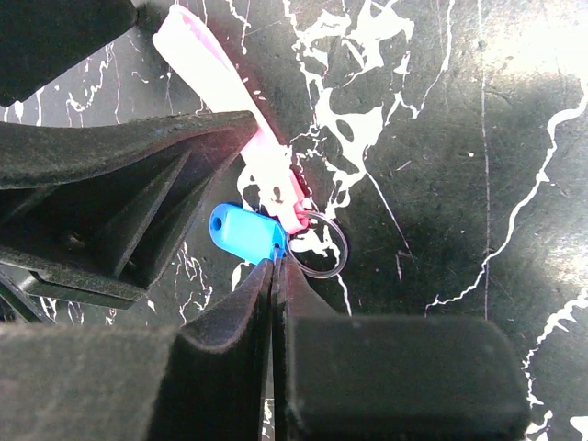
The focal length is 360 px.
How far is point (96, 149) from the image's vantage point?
9.0 centimetres

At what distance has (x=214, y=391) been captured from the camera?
0.171 feet

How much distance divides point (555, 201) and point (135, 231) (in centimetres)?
12.9

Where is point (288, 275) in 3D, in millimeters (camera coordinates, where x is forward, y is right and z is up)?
(118, -2, -17)

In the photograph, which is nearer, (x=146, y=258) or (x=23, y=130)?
(x=23, y=130)

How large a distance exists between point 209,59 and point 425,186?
100 mm

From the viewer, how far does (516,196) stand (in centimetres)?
11.0

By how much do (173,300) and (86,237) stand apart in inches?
4.40

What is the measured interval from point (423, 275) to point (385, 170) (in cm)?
4.1

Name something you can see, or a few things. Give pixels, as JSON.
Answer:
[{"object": "keyring", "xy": [319, 246]}]

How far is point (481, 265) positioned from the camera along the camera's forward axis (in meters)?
0.120

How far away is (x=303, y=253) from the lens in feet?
0.518

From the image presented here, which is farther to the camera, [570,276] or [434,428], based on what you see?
[570,276]

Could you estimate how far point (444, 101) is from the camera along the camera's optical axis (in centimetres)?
11.5

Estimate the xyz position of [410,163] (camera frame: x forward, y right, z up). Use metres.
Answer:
(0.125, 0.040, 0.021)

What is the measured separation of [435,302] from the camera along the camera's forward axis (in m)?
0.132

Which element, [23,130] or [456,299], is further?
[456,299]

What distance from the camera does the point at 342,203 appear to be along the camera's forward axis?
0.142 m
